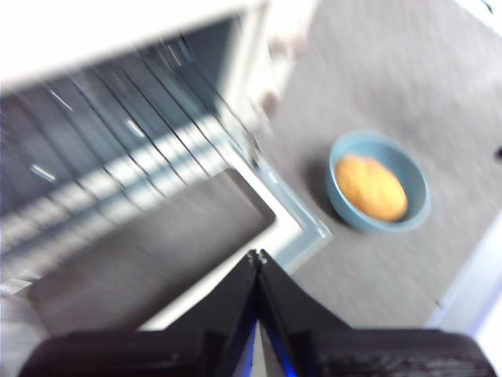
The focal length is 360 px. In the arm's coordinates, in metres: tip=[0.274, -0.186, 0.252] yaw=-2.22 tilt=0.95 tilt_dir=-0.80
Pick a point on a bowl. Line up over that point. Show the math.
Bowl: at (361, 143)
Where the gripper would land: (204, 367)
Offset right in the image ≈ 0.170 m
Offset up in the image ≈ 0.243 m
Image right, in the arm's axes = (cos(yaw), sin(yaw)) = (cos(-2.22), sin(-2.22)) = (-0.605, -0.797)
Image up, in the arm's axes = (-sin(yaw), cos(yaw)) = (0.797, -0.605)
Move = offset right × image right + offset up × image up = 0.170 × (-0.605, -0.797) + 0.243 × (0.797, -0.605) = (0.091, -0.283) m
Target = tip + move = (0.274, -0.186) + (0.091, -0.283) = (0.365, -0.469) m
Distance to move = √(0.091² + (-0.283)²) = 0.297 m
Lined up before moving (within 0.02 m)? 0.297 ≥ 0.02, so no
